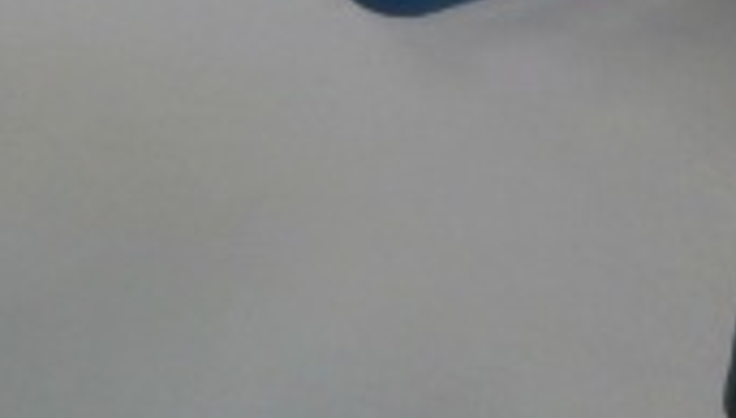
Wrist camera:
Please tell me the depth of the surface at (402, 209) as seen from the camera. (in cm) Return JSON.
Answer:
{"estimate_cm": 21.8}
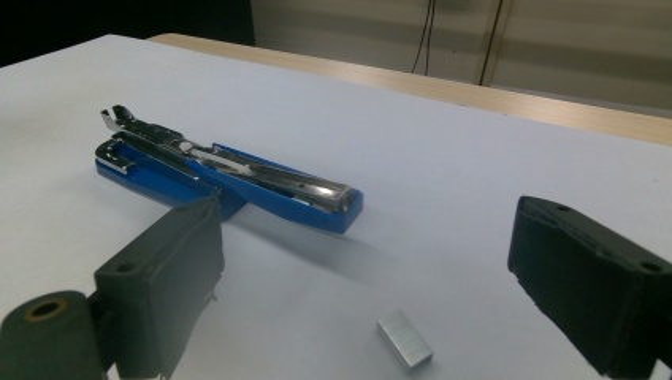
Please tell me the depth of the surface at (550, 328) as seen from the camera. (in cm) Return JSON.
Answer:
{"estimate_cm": 15.6}
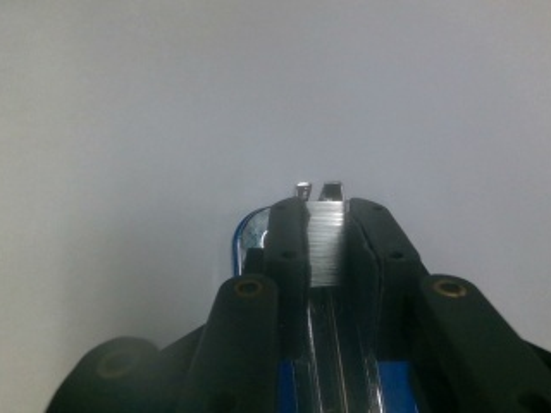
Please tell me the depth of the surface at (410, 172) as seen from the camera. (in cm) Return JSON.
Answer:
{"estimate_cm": 16.0}
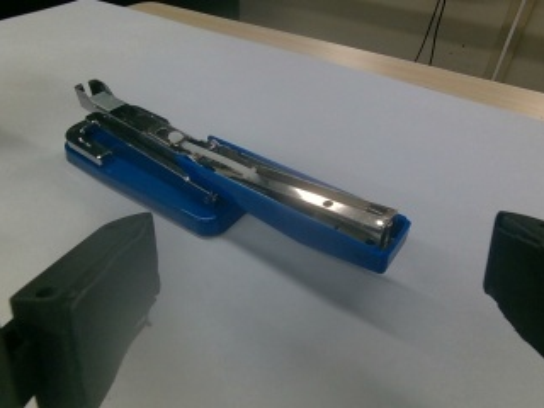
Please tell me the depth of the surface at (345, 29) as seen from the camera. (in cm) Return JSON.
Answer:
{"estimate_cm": 139.7}
